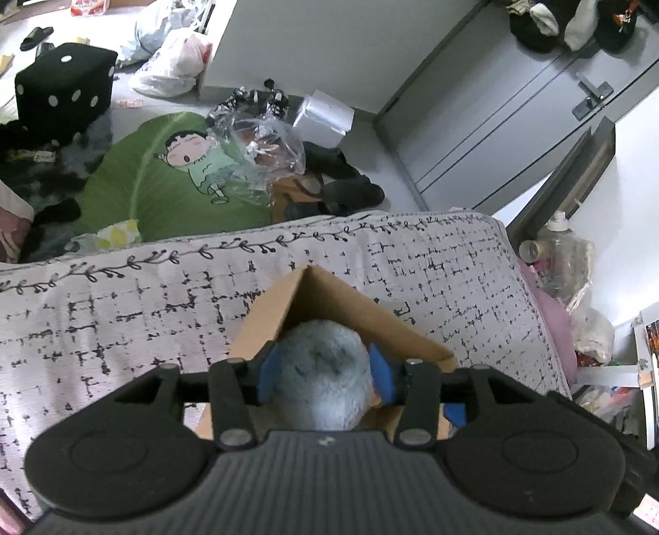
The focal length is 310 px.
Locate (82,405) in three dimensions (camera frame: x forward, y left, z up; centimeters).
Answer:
(15.9, 18.0, -9.8)

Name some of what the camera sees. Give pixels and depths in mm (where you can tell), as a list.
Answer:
- black dice stool (66, 87)
- pale blue plush toy (323, 379): 192 mm
- patterned bed cover (124, 313): 203 mm
- brown cardboard box (330, 301): 223 mm
- green cartoon cushion (173, 177): 778 mm

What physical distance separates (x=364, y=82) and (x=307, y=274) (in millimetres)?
1323

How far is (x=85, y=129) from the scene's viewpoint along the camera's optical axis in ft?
2.121

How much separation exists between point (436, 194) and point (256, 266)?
1188 mm

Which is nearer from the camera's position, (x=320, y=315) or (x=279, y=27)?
(x=320, y=315)

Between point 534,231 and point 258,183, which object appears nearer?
point 534,231

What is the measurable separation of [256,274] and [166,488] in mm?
244

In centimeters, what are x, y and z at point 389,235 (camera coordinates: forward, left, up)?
(38.8, -8.2, 5.1)

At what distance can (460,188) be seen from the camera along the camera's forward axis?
1.168 m

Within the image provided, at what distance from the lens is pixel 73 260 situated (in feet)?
0.648

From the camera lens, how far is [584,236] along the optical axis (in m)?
0.773

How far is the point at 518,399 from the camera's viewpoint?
7.3 centimetres

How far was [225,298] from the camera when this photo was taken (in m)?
0.255

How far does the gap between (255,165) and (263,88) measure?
0.417 meters

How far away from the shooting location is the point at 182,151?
0.827m

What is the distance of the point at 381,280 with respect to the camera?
1.151ft

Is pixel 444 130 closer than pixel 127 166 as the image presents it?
No
